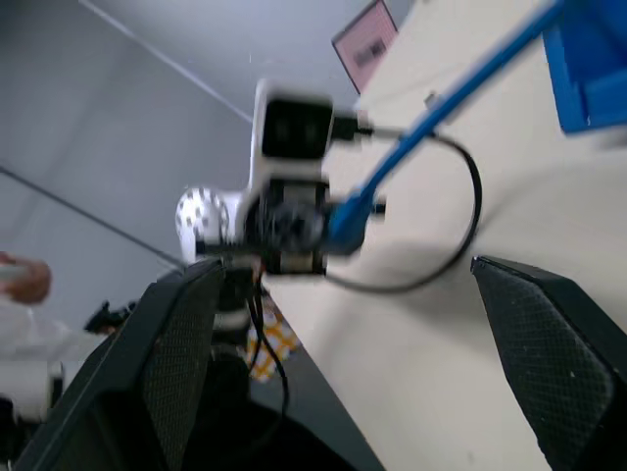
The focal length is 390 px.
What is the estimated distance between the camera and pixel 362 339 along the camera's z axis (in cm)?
34.4

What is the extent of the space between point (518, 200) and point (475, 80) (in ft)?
0.596

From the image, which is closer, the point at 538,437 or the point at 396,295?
the point at 538,437

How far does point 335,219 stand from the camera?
0.171 metres

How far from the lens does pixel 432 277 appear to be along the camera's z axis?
1.010 ft

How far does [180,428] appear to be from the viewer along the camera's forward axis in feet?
0.229

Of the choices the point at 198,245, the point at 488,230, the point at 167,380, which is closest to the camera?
the point at 167,380

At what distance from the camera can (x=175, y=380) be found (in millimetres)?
68

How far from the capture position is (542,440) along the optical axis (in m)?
0.072

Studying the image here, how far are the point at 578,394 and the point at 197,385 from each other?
70mm

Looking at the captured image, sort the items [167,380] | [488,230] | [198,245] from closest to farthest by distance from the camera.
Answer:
1. [167,380]
2. [198,245]
3. [488,230]

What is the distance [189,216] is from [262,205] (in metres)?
0.088

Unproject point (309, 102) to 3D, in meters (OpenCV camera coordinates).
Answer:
(0.000, -0.074, 0.214)

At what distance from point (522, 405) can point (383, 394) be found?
0.742ft

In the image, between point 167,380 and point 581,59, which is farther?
point 581,59

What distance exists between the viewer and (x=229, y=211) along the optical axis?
0.922 ft

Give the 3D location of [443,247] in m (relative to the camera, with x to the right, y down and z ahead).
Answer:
(0.111, 0.010, 0.318)

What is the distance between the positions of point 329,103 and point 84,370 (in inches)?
7.48

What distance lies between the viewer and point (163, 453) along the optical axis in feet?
0.204

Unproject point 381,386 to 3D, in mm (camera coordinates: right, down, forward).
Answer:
(56, 115, 296)

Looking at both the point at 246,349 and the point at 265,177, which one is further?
the point at 246,349

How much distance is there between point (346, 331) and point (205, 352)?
0.979ft

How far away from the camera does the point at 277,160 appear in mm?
228
